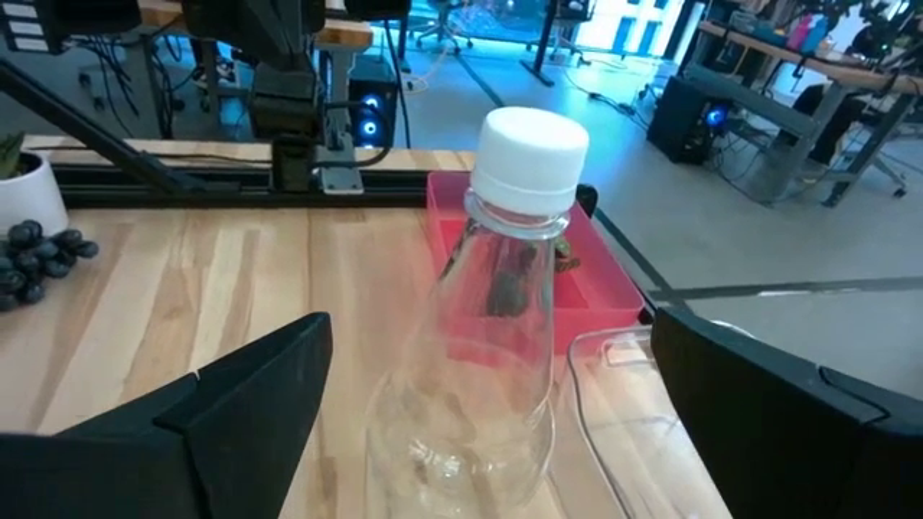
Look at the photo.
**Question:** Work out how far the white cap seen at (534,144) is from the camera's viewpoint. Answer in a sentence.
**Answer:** The camera is separated from the white cap seen at (534,144) by 11.9 cm.

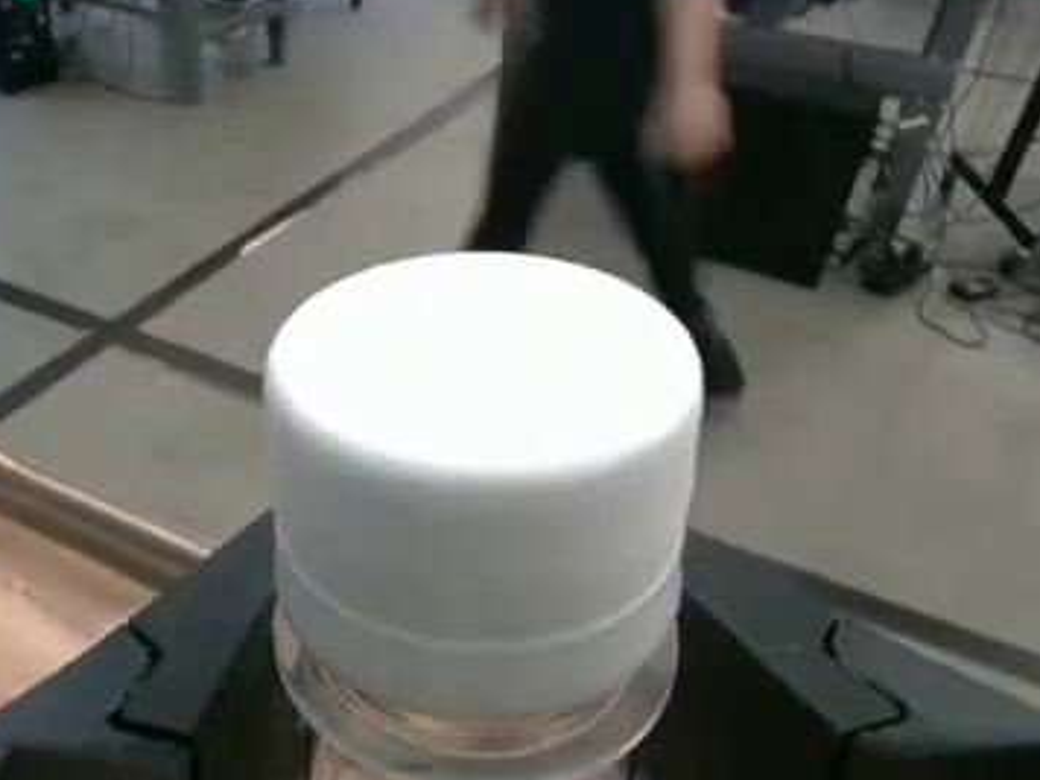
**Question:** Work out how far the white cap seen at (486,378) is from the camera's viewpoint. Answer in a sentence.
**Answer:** The camera is separated from the white cap seen at (486,378) by 5.7 cm.

